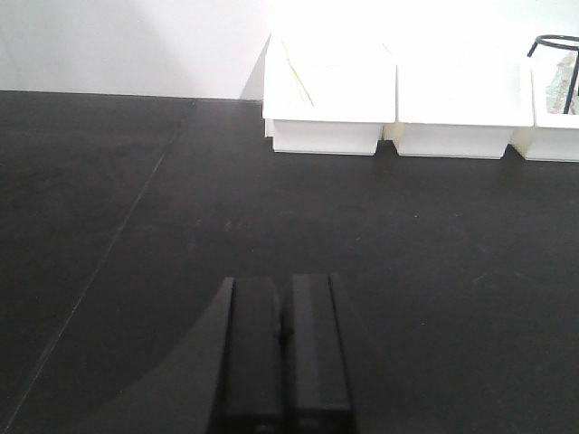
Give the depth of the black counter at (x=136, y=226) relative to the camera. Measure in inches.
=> 16.4
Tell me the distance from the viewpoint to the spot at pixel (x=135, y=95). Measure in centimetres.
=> 75.0
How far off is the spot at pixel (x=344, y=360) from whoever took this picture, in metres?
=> 0.081
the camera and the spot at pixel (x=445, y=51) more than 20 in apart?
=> Yes.
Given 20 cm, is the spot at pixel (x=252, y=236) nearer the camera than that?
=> No.
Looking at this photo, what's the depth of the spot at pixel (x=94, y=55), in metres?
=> 0.723
